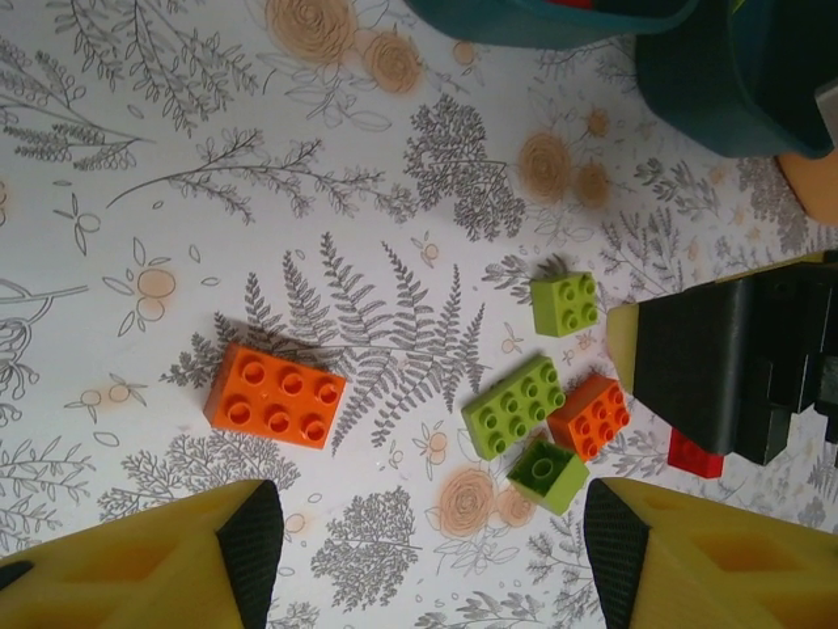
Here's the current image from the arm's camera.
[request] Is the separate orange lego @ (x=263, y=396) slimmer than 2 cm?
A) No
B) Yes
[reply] A) No
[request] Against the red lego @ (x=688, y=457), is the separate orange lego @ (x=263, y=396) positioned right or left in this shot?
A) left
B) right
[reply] A) left
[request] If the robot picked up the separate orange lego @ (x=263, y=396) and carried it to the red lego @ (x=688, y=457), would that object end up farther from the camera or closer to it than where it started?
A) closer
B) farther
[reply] B) farther
